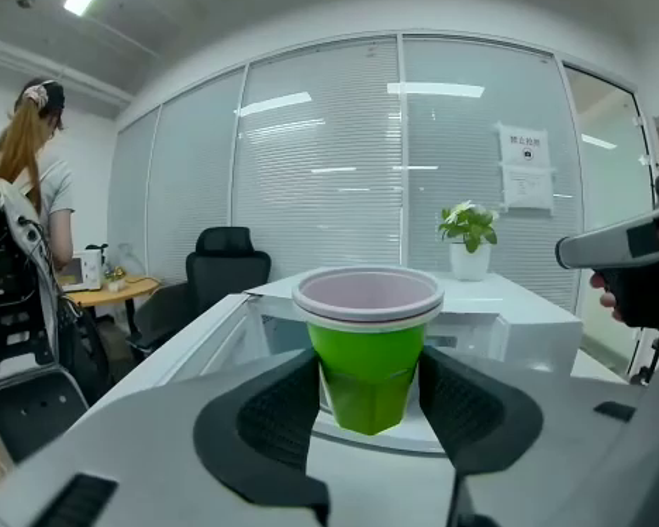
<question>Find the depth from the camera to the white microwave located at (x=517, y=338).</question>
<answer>Approximately 16.4 centimeters.</answer>
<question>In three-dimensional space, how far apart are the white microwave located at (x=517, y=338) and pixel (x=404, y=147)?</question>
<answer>Approximately 114.7 centimeters.</answer>
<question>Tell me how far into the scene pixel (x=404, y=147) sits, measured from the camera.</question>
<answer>Approximately 102.4 centimeters.</answer>
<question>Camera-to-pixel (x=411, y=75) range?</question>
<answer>Approximately 94.5 centimeters.</answer>
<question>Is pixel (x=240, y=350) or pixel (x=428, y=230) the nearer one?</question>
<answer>Pixel (x=240, y=350).</answer>
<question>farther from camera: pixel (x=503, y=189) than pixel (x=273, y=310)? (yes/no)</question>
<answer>Yes.</answer>
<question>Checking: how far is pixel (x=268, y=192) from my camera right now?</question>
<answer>Approximately 133.2 centimeters.</answer>
